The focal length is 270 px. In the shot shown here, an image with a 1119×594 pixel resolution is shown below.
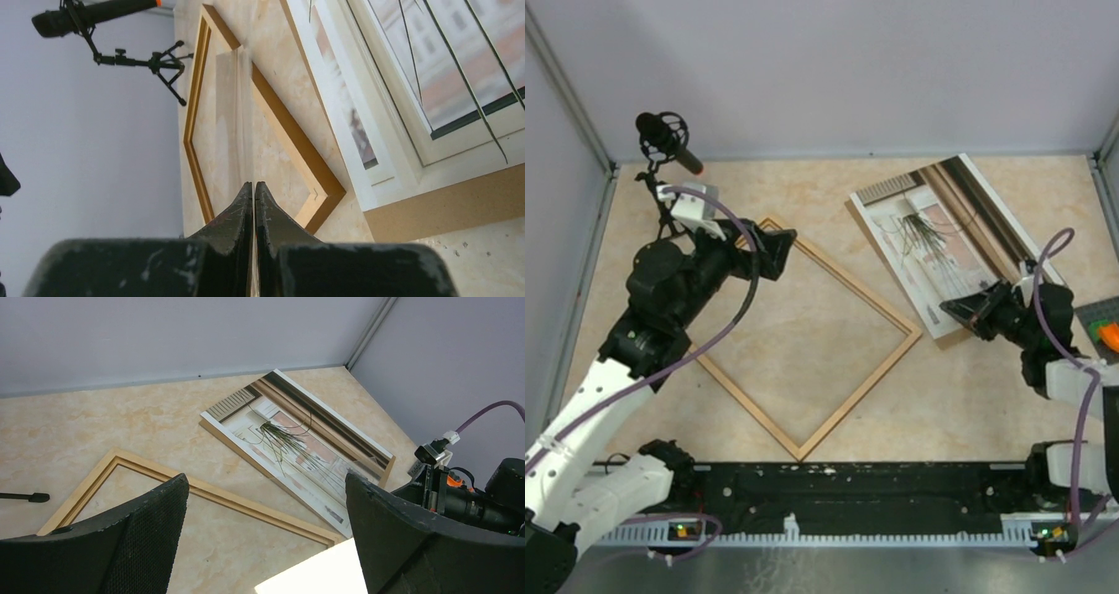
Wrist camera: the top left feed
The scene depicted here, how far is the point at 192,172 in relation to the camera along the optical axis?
608 mm

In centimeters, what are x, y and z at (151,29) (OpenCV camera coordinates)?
(-34.8, -37.6, 82.9)

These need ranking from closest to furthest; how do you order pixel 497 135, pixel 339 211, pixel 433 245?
pixel 497 135 < pixel 433 245 < pixel 339 211

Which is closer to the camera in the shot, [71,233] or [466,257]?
[466,257]

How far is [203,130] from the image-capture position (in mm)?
566

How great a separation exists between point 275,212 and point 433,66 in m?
0.12

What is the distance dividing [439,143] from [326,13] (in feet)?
0.46

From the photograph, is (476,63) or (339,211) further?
(339,211)

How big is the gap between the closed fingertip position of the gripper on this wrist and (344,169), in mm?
95

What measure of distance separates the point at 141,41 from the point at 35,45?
0.866 feet

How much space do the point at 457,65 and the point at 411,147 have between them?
0.160 ft

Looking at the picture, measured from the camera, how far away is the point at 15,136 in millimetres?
681

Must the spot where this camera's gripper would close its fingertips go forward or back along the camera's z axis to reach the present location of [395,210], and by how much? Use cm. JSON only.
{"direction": "forward", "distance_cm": 2.2}

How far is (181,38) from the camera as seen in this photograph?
72.7 centimetres

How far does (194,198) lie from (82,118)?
0.40 metres

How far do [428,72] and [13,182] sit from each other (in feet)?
1.63

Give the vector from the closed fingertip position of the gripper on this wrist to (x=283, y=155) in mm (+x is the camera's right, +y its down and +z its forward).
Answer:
(27, -15, 144)

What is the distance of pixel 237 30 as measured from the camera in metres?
0.39

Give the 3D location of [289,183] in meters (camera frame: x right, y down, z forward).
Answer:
(0.028, 0.036, 0.285)

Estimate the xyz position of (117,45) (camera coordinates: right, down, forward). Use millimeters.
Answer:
(-430, -311, 787)

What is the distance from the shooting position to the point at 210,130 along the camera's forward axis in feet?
1.74

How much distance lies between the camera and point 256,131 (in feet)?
1.16

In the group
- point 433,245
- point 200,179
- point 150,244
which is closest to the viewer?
point 150,244

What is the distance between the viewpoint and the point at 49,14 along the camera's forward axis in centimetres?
50.3

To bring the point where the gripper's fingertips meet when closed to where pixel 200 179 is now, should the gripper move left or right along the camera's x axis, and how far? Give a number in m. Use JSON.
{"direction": "left", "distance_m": 0.133}

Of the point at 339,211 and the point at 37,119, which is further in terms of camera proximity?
the point at 37,119

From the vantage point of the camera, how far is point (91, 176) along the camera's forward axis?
0.76 m
